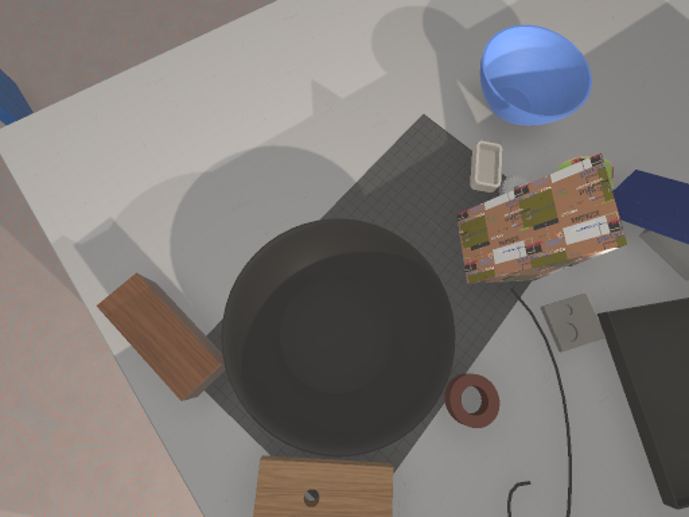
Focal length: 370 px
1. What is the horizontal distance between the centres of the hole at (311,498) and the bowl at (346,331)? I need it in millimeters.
around 171 mm
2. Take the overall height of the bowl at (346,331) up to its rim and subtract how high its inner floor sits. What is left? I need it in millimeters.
around 77 mm
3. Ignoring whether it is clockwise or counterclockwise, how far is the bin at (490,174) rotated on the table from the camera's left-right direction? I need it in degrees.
around 81°
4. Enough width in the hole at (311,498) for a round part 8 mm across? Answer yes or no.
yes
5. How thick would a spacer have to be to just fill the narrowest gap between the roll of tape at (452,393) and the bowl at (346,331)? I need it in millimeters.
around 48 mm
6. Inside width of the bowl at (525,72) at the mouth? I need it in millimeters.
around 145 mm
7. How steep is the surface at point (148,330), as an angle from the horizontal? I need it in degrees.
around 0°
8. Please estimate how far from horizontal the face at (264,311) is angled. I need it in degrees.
around 50°
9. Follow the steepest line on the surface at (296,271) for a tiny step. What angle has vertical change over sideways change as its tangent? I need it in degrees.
around 50°
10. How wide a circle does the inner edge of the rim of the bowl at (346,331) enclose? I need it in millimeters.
around 233 mm
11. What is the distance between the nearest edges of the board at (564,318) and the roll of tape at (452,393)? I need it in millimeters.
around 105 mm
